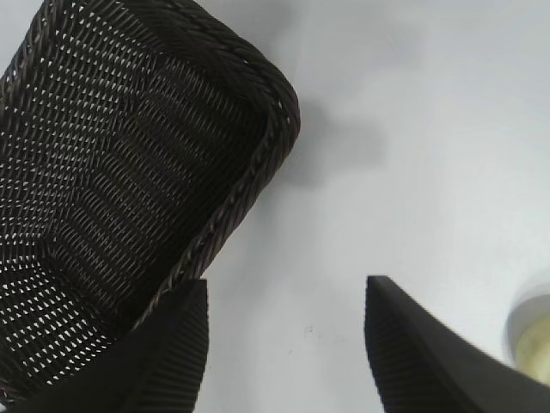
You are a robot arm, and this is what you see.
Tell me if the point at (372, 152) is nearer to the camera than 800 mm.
yes
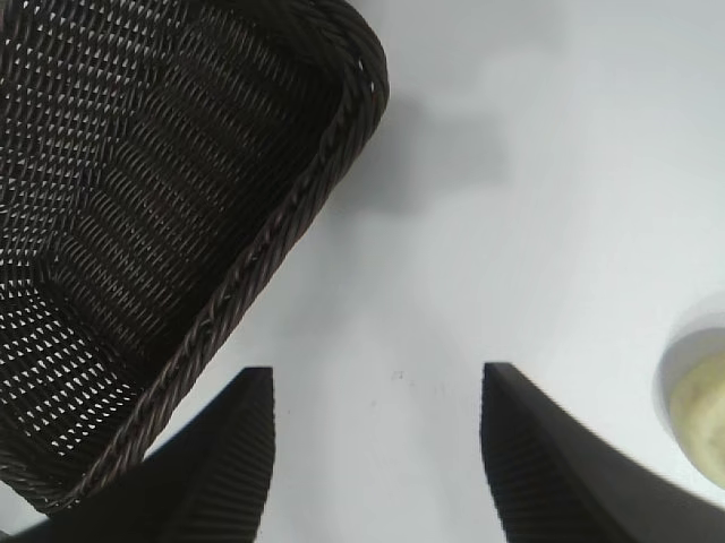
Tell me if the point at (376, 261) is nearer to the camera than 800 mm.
yes
